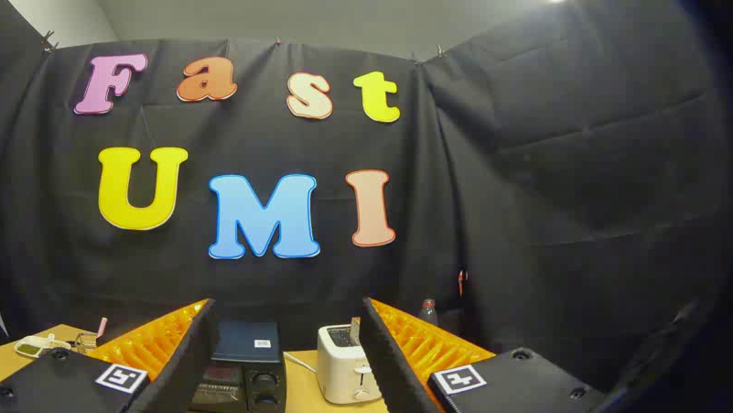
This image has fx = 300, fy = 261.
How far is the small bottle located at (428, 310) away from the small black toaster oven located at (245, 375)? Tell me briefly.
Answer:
Best guess: 455 mm.
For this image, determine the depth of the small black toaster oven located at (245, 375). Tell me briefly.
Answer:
Roughly 385 mm.
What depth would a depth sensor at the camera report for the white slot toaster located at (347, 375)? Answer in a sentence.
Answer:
The depth is 472 mm.
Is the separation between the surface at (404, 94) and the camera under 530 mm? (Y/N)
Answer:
N
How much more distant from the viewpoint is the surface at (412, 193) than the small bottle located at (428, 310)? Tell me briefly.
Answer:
430 mm farther.
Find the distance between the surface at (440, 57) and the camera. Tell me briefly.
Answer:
Somewhere near 1235 mm.
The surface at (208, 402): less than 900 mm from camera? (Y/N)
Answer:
Y
